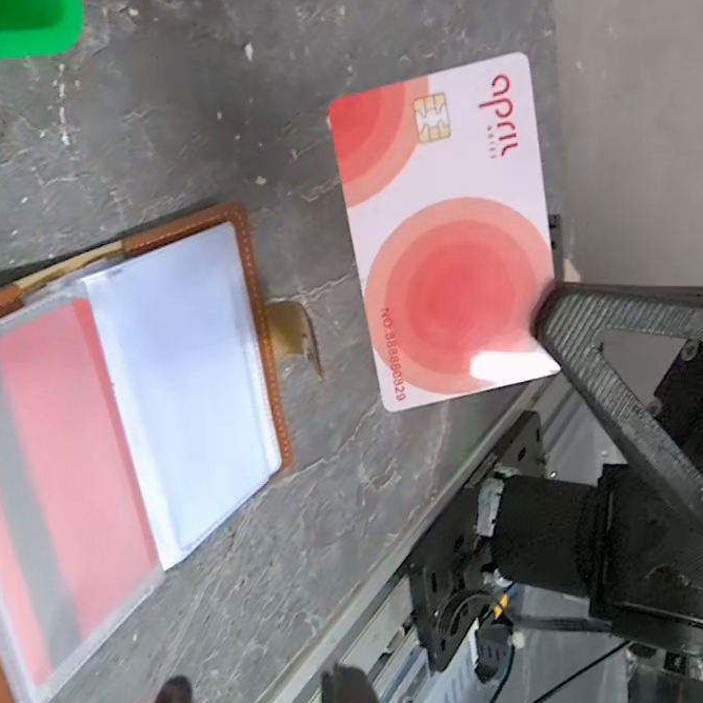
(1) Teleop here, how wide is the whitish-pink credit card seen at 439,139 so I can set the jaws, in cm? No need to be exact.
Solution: I'd estimate 5 cm.
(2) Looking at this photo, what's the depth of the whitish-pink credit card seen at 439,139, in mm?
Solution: It's about 189 mm away.
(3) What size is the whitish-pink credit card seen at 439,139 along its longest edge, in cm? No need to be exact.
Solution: It comes to about 8 cm.
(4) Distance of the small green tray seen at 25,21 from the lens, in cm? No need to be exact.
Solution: It's 17 cm away.
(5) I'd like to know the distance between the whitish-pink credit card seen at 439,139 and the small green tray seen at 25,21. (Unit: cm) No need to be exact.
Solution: Roughly 11 cm in a straight line.
